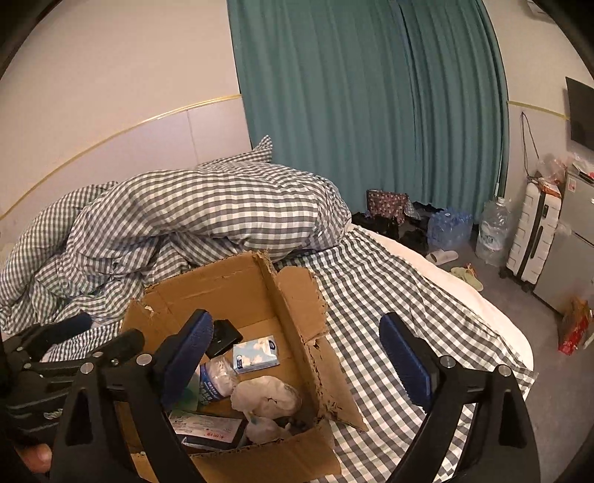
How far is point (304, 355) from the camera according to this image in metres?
0.183

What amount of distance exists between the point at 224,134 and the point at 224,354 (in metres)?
1.225

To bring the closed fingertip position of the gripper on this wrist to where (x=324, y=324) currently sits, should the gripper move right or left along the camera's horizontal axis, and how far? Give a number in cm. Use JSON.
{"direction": "right", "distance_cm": 2.3}

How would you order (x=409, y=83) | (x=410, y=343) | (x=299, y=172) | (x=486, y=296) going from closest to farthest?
(x=410, y=343) < (x=299, y=172) < (x=486, y=296) < (x=409, y=83)

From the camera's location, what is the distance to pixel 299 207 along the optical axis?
0.393 meters

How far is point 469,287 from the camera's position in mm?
348

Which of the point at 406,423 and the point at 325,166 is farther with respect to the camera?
the point at 325,166

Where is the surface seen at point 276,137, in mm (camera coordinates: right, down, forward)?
(-137, -724, 1364)

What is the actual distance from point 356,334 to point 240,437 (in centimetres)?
24.3

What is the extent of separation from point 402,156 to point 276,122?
121.7 centimetres

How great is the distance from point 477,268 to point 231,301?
1.594 metres

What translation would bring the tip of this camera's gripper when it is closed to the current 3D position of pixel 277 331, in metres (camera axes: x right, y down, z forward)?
(-0.035, 0.109, 0.258)

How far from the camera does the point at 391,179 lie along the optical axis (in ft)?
6.339

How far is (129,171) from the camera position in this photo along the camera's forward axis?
1022 mm

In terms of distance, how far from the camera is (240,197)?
374 millimetres

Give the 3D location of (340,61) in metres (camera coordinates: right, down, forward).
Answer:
(0.321, -1.393, 1.254)

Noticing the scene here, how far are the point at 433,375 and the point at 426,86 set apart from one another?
2.354m

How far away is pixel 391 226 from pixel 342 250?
133.2 cm

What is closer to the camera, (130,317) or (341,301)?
(130,317)

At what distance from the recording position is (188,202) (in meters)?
0.363

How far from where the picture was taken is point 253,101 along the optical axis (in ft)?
3.886

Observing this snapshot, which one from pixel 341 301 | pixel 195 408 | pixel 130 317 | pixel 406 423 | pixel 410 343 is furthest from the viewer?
pixel 341 301

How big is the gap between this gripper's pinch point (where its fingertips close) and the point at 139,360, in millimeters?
90

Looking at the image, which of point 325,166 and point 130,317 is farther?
point 325,166

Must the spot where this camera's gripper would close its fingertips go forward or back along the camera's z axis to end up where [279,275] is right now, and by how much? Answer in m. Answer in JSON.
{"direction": "forward", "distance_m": 0.144}

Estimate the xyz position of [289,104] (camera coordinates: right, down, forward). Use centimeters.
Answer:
(-5.4, -95.0, 129.0)

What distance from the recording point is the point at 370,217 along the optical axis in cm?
184.0
